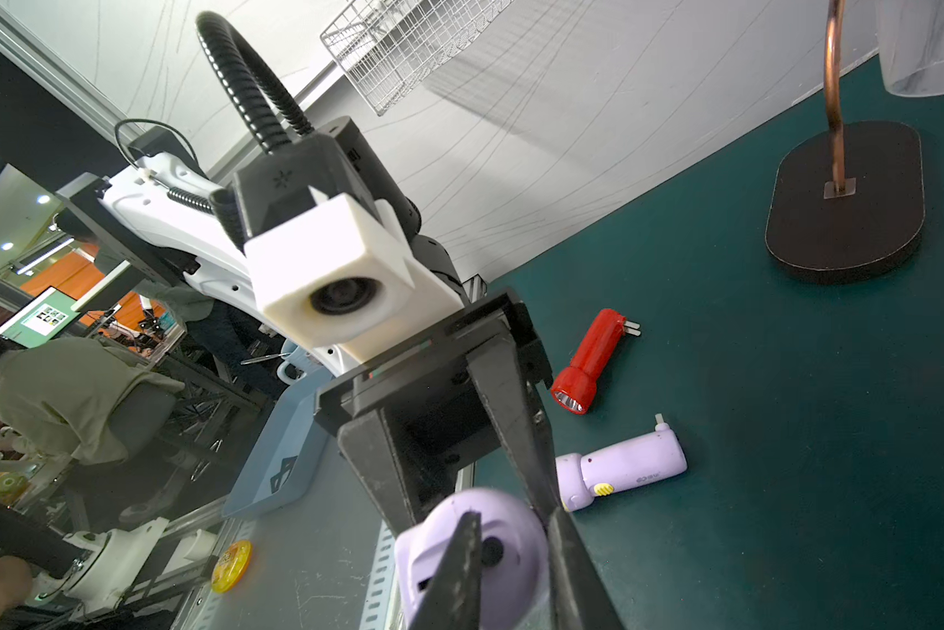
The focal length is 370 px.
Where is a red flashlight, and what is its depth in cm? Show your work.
Pixel: (573, 390)
Edges: (561, 406), (624, 316)
Size in the image = √((624 - 561)² + (406 - 316)²) = 110 px
Actual size ≈ 12.5 cm
Depth = focal length × actual size / size in the image = 370 × 12.5 / 110 = 42.0 cm
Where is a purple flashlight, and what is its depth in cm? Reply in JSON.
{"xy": [647, 459], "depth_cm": 31.4}
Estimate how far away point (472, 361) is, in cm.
14.8
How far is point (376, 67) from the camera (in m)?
0.524
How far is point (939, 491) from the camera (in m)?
0.238
